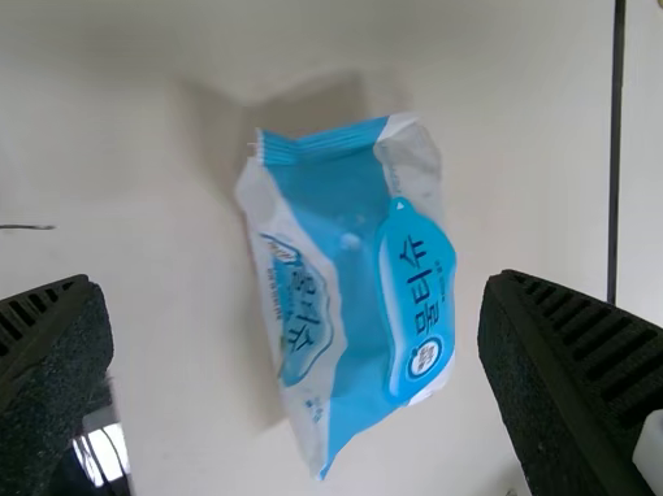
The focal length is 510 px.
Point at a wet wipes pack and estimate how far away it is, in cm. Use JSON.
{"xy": [339, 203], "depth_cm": 16.2}
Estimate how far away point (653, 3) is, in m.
0.373
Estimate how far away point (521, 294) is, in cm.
10.3
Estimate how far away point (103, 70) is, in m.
0.162
